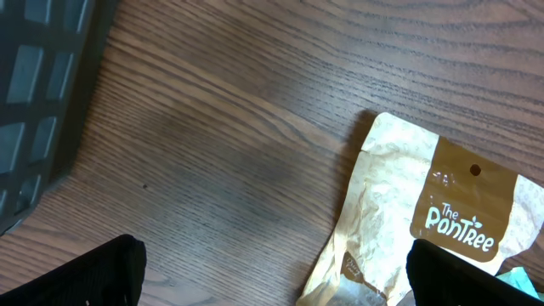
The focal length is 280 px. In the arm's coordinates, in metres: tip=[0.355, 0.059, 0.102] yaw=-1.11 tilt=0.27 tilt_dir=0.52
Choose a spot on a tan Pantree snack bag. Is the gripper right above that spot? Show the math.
Tan Pantree snack bag: pixel (431, 192)
Where the gripper would land: (274, 171)
Error right in the picture ≈ 0.099 m
Error up in the picture ≈ -0.003 m
Picture right, in the arm's axes = (cos(yaw), sin(yaw)) = (cos(-1.11), sin(-1.11)) = (0.445, -0.896)
Picture up, in the arm's axes = (-sin(yaw), cos(yaw)) = (0.896, 0.445)
Move = error right × picture right + error up × picture up = 0.099 × (0.445, -0.896) + (-0.003) × (0.896, 0.445) = (0.041, -0.090) m
New position = tip + move = (0.355, 0.059) + (0.041, -0.090) = (0.396, -0.031) m
Length of the move = √(0.041² + (-0.090)²) = 0.099 m
Lined up (within 0.02 m)? 0.099 ≥ 0.02, so no
